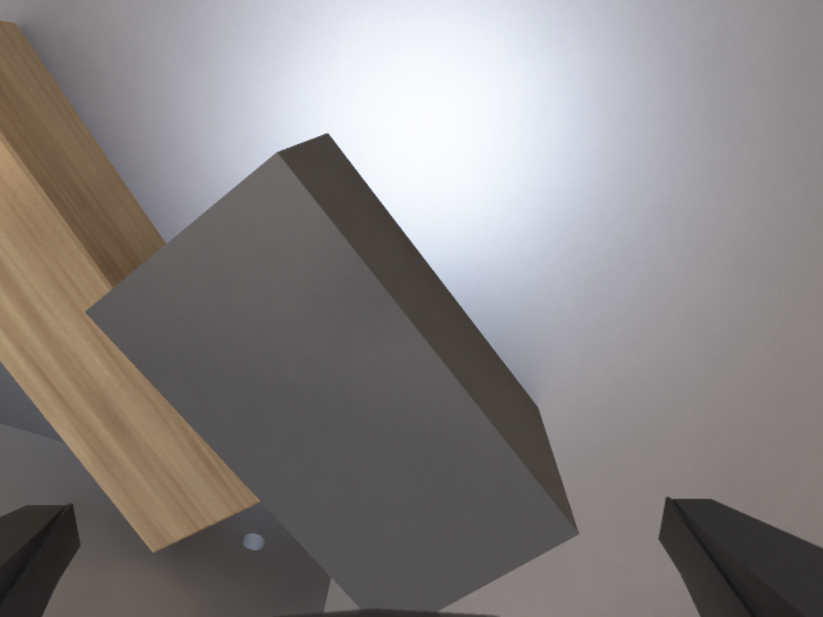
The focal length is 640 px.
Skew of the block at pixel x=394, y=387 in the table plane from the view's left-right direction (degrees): 53 deg
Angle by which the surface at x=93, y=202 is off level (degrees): 90 deg
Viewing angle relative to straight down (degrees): 19 deg
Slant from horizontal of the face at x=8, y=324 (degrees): 0 deg
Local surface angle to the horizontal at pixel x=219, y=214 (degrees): 0 deg
